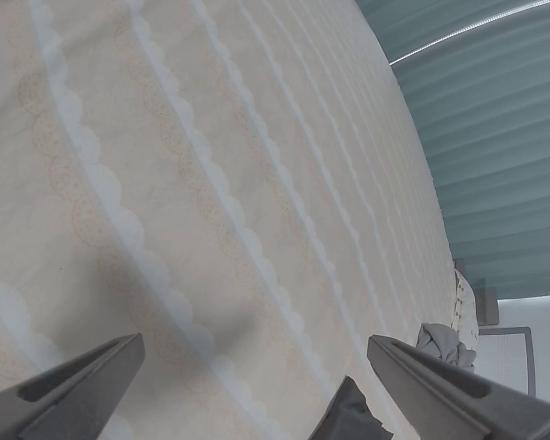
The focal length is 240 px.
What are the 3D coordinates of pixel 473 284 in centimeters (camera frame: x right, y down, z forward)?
(146.6, 46.1, 149.8)

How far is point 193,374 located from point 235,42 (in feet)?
0.990

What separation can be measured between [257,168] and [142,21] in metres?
0.160

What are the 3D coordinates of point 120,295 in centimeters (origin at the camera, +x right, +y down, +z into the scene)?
(-8.6, 4.3, 11.7)

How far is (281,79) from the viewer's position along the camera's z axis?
267mm

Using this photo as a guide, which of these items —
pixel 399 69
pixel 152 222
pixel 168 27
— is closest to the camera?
pixel 152 222

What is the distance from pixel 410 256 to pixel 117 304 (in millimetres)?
564

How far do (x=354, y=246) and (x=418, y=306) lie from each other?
0.365 m

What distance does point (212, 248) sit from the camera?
16.8 cm

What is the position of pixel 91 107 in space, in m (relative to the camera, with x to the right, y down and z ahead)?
(-0.112, -0.071, 0.118)

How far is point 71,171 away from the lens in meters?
0.107

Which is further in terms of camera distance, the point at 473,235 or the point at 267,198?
the point at 473,235

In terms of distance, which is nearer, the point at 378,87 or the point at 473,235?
the point at 378,87

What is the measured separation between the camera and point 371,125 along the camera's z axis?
48.0cm

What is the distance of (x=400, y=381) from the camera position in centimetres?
6.8

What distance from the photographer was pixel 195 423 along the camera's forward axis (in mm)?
129

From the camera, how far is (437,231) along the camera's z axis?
918mm

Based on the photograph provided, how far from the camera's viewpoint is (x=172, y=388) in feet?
0.413

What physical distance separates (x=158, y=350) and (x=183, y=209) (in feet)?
0.300

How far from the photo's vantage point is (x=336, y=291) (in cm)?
27.0

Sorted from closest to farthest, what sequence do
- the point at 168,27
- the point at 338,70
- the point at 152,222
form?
the point at 152,222 < the point at 168,27 < the point at 338,70

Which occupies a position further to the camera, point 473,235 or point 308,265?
point 473,235

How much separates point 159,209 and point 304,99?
23.9 cm
